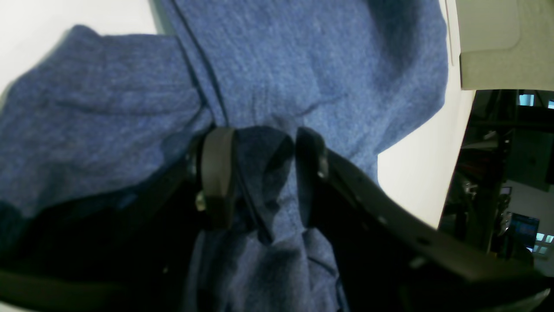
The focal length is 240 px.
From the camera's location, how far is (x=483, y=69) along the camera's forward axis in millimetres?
457

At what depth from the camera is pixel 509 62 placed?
0.426 meters

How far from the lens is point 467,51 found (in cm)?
45.5

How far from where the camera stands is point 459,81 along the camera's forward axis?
48.2 cm

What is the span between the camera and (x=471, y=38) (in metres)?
0.437

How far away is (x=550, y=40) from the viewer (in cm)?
37.5

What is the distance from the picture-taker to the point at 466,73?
0.479m

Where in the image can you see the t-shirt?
(302, 56)
